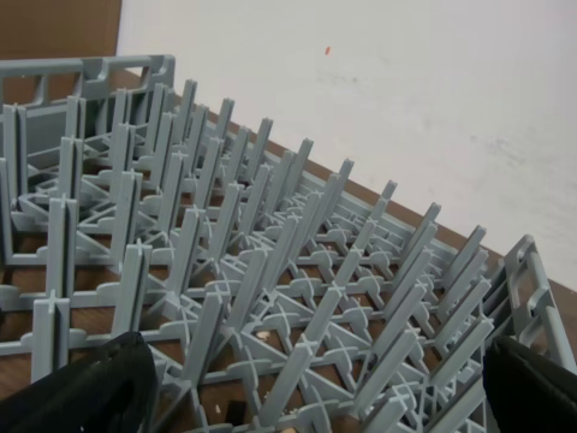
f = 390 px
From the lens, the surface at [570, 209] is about 52 centimetres away.
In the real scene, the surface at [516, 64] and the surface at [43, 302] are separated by 56 centimetres, point to point.
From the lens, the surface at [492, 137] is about 53 centimetres away.
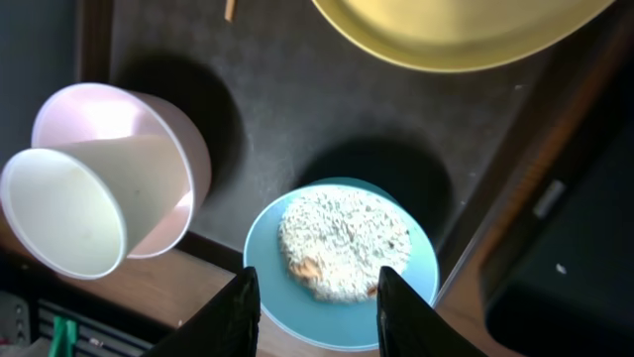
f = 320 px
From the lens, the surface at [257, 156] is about 23 centimetres away.
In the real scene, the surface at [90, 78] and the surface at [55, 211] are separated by 10 centimetres, point to point.
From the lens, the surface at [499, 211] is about 21 centimetres away.
